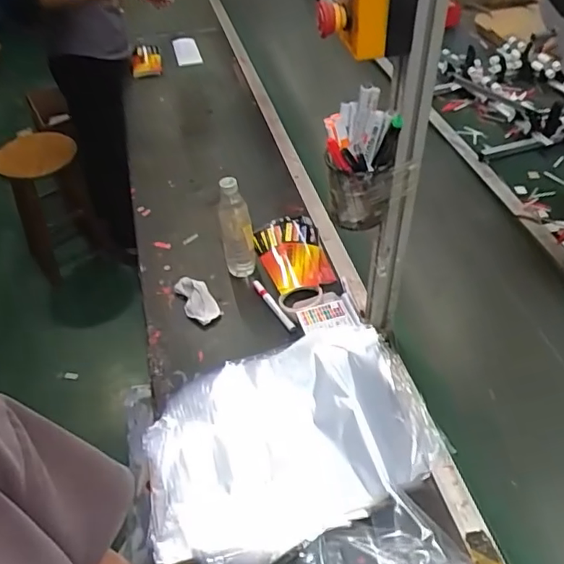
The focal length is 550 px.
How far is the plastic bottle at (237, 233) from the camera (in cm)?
108.0
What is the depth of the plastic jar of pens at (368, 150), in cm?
73.5
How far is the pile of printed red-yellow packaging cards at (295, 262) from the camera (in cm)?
113.1
